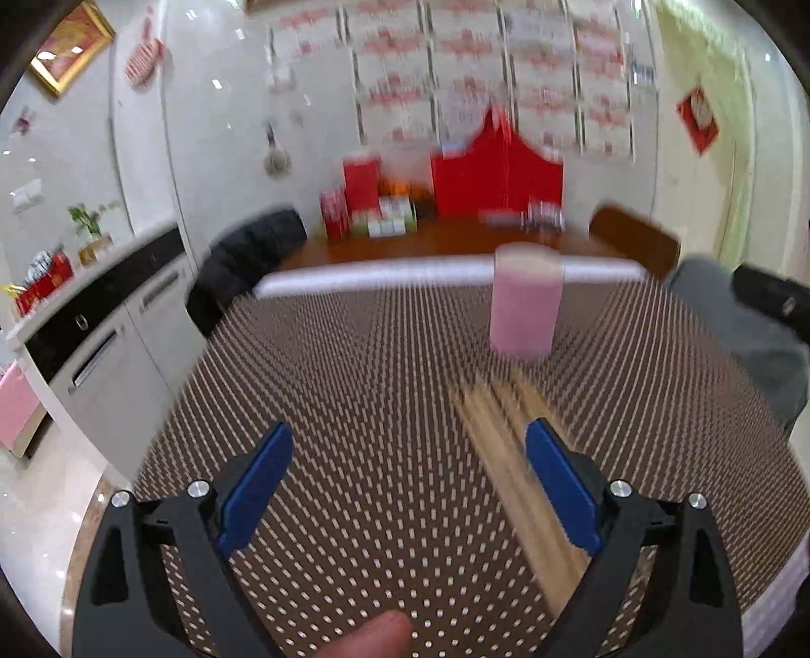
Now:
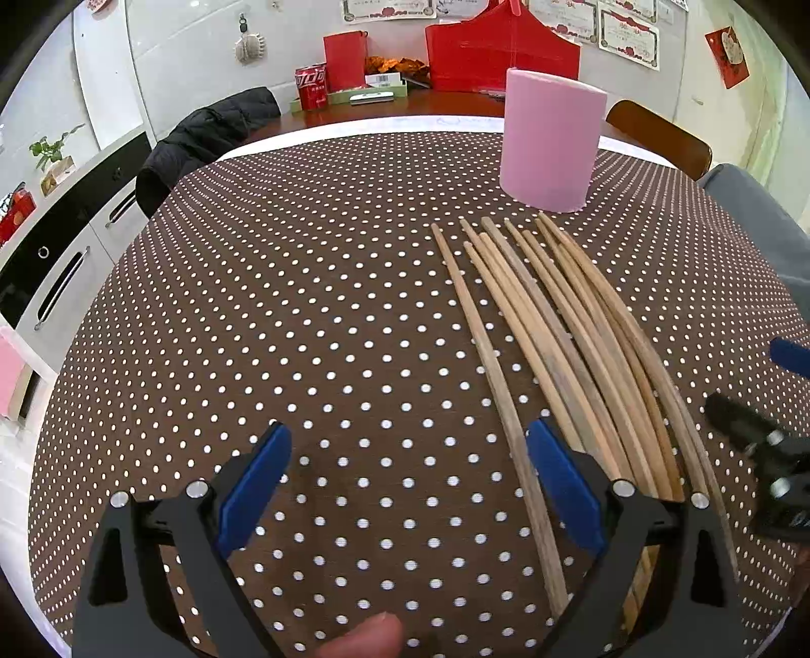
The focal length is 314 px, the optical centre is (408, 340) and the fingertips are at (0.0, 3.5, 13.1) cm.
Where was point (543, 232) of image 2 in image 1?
[517, 383]
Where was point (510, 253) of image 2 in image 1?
[492, 406]
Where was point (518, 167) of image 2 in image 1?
[502, 335]
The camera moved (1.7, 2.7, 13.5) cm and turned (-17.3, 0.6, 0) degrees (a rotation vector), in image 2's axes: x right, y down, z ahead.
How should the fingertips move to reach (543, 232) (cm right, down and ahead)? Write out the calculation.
Match in image 1: (517, 383)
Lens distortion: too large to triangulate
Depth by eye ≈ 22.2 cm
Right of the camera ≈ 10.8 cm
Down from the camera ≈ -8.5 cm
Offset = (right, down, depth) − fingertips = (10.8, -8.5, 22.2) − (0.0, 3.5, 13.1) = (10.8, -12.0, 9.1) cm
Between the fingers? no
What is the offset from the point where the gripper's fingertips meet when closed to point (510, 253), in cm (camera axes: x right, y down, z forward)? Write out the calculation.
Match in image 1: (492, 406)
Lens distortion: too large to triangulate
Depth by eye ≈ 20.7 cm
Right of the camera ≈ 7.2 cm
Down from the camera ≈ -6.1 cm
Offset = (right, down, depth) − fingertips = (7.2, -6.1, 20.7) − (0.0, 3.5, 13.1) = (7.2, -9.6, 7.6) cm
Between the fingers? no
